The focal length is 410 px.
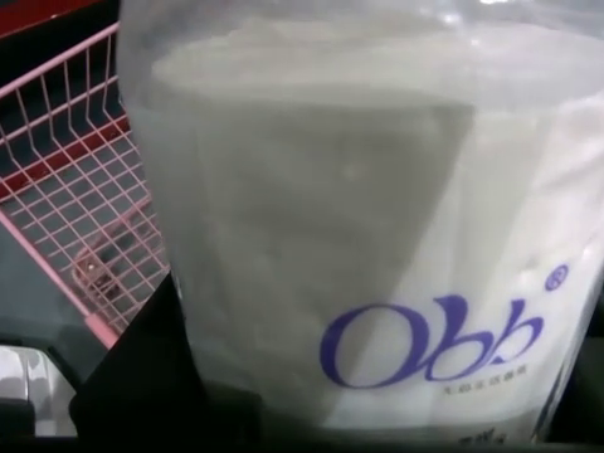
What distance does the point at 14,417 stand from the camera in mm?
766

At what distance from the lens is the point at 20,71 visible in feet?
2.446

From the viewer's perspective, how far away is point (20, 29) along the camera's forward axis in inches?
27.19

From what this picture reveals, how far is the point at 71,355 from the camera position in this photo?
99.1 cm

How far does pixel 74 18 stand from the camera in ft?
2.426

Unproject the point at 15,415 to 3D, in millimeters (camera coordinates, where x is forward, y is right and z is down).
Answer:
(766, -507, 337)

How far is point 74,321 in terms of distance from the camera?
3.358 ft

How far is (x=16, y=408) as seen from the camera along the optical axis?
0.768 m

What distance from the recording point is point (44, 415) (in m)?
0.774

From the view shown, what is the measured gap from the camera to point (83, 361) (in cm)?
100.2
